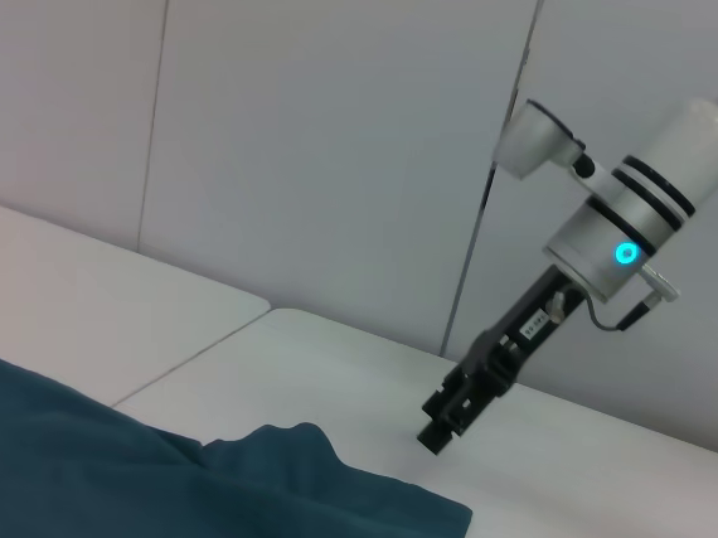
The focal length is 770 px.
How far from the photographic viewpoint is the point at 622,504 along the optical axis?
0.612 meters

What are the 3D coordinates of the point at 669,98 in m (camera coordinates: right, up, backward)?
(0.276, 0.151, -0.696)

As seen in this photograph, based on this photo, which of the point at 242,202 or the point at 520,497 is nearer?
the point at 520,497

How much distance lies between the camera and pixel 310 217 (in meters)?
0.834

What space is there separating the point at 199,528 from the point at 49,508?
0.090 meters

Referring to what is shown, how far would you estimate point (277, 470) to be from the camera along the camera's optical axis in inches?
21.33

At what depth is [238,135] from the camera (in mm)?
838

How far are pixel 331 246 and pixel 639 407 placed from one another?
0.355 meters

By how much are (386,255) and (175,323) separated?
0.751 ft

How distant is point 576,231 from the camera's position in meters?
0.491

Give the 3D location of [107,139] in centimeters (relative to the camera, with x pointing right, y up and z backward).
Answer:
(-29.0, 15.0, -89.4)

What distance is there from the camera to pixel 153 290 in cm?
81.9

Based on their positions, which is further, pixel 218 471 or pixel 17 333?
pixel 17 333

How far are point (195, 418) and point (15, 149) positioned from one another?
1.713 ft

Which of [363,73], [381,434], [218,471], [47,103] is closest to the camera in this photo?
[218,471]

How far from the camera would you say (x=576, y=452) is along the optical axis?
677mm

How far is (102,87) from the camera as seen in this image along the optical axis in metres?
0.879

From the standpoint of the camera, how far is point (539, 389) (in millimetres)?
798

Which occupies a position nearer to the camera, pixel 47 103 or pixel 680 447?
pixel 680 447

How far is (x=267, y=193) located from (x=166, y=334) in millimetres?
205

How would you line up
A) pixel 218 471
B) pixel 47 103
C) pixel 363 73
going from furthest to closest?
pixel 47 103
pixel 363 73
pixel 218 471

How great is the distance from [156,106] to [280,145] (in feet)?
0.505

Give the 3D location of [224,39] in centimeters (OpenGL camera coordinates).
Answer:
(-14.1, 24.1, -81.6)
